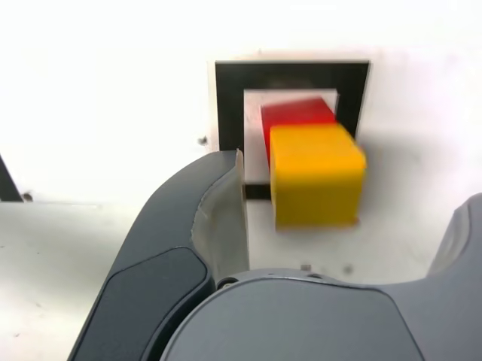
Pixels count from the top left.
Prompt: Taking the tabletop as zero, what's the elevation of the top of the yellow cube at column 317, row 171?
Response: 8.1 centimetres

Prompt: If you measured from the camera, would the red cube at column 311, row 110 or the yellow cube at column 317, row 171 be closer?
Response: the yellow cube

